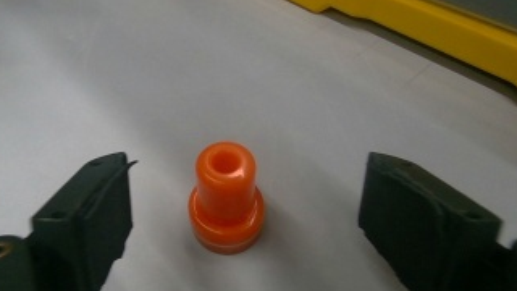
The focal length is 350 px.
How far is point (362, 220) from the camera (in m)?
0.108
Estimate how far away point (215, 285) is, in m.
0.118
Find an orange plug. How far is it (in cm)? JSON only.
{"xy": [226, 199], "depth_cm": 10.4}
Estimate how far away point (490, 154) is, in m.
0.149
